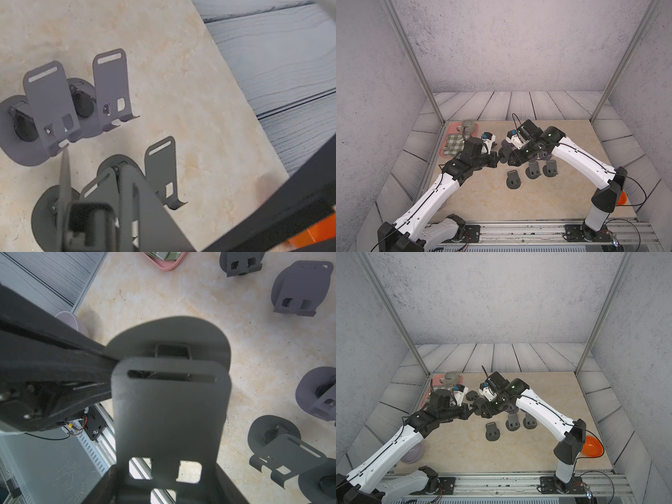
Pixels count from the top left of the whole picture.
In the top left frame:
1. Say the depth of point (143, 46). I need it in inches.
23.7 inches
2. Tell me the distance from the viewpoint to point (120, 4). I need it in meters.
0.606 meters
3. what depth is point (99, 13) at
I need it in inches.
21.9 inches
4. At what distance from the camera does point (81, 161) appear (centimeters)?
41.3 centimeters
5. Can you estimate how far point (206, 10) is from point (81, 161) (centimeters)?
50.2 centimeters
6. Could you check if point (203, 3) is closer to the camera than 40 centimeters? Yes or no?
no
